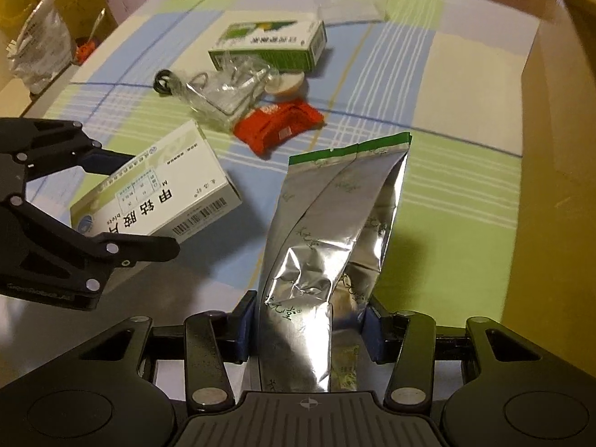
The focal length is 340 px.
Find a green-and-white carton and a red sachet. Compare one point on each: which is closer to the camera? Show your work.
Green-and-white carton: at (271, 41), depth ~ 30.5 cm
Red sachet: at (280, 124), depth ~ 27.5 cm
Compare the depths: 27.5 < 30.5
Answer: red sachet
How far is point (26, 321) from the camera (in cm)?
22.6
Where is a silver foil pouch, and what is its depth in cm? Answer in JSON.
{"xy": [332, 230], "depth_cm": 11.4}
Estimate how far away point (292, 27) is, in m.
0.311
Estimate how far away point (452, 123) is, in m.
0.277
